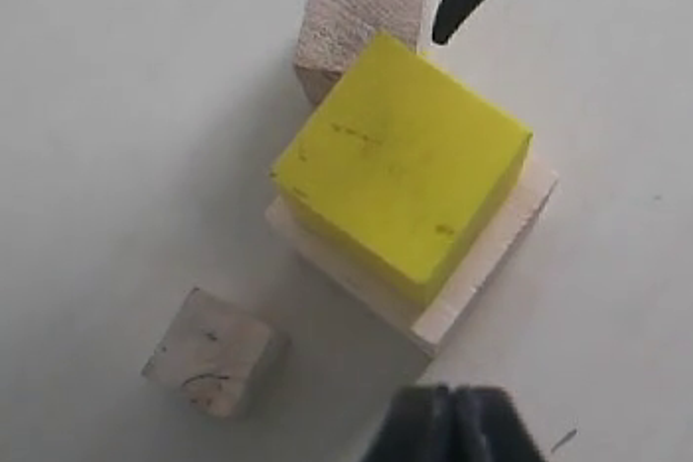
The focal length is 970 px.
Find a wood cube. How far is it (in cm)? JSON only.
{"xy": [356, 2], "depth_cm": 40.5}
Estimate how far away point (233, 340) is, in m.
0.385
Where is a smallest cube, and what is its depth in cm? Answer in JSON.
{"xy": [220, 352], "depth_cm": 38.4}
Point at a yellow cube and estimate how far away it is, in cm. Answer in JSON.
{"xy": [403, 164], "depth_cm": 29.6}
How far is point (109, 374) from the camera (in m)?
0.419
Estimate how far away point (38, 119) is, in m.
0.443
